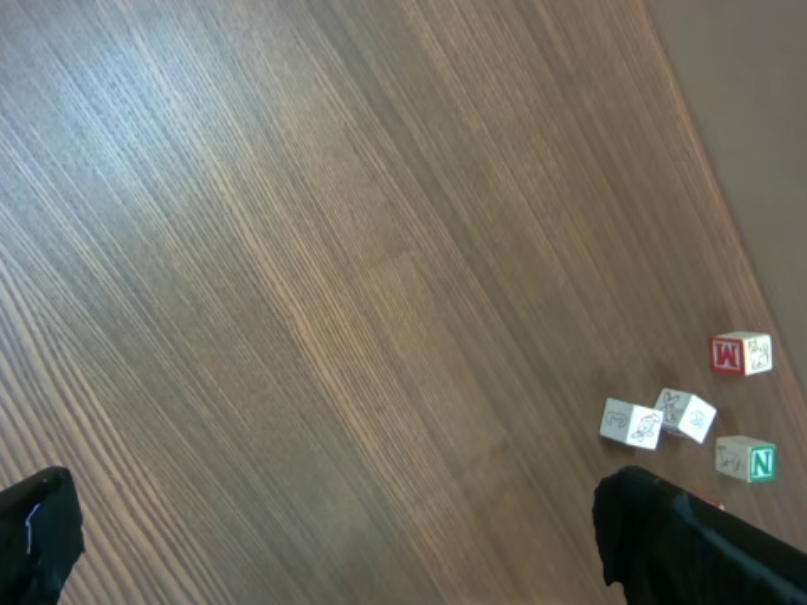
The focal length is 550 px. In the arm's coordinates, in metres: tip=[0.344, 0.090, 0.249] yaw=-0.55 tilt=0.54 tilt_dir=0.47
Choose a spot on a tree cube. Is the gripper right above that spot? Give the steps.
Tree cube: at (632, 420)
Going straight down, the gripper lands at: (223, 354)
Error right in the picture: about 0.300 m
Error up in the picture: about -0.053 m
Picture right, in the arm's axes = (cos(yaw), sin(yaw)) = (cos(-0.55), sin(-0.55)) = (0.853, -0.523)
Picture up, in the arm's axes = (-sin(yaw), cos(yaw)) = (0.523, 0.853)
Move = error right * picture right + error up * picture up = 0.300 * (0.853, -0.523) + (-0.053) * (0.523, 0.853) = (0.228, -0.202) m
Target = tip + move = (0.344, 0.090) + (0.228, -0.202) = (0.572, -0.112) m
Length of the move = sqrt(0.228^2 + (-0.202)^2) = 0.305 m
Lined up (within 0.02 m)? 0.305 >= 0.02, so no
